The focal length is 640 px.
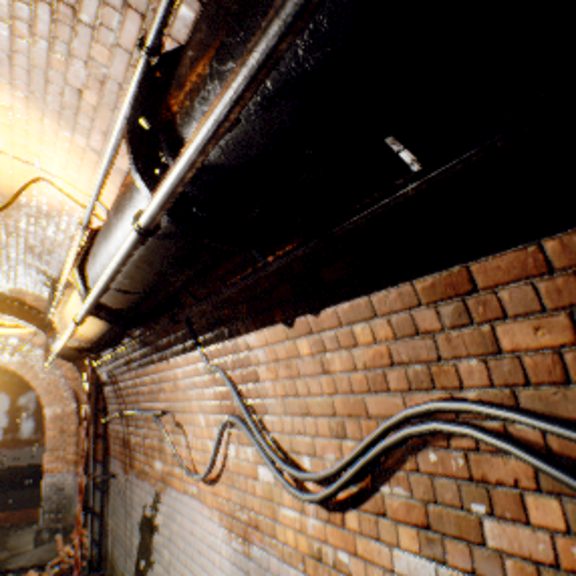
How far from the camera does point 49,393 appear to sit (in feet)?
54.7

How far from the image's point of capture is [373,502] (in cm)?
283

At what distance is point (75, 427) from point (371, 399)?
1520cm

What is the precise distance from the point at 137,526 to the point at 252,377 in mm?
4944

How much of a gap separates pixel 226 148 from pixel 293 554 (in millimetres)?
2909

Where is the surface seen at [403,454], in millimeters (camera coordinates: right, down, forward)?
(436, 587, 2559)

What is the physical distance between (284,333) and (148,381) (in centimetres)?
421

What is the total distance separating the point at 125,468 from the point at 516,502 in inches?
314

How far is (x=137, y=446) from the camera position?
834 centimetres

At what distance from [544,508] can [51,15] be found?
2553mm

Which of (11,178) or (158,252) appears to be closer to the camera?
(158,252)

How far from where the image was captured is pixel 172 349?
578cm

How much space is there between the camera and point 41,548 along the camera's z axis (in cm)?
1588

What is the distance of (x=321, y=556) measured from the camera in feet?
11.1

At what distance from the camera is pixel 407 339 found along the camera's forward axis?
93.3 inches

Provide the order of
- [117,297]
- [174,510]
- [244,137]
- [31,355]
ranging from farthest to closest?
[31,355]
[174,510]
[117,297]
[244,137]

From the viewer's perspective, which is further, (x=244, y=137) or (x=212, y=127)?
(x=244, y=137)

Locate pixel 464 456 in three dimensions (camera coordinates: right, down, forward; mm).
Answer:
(571, 514, 2203)

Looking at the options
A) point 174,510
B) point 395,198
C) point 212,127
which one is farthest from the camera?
point 174,510

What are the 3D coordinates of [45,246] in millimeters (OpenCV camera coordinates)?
(-2425, -469, 6636)

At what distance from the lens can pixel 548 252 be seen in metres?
1.63

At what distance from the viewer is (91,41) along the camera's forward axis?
270cm

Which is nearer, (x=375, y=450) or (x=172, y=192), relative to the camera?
(x=172, y=192)
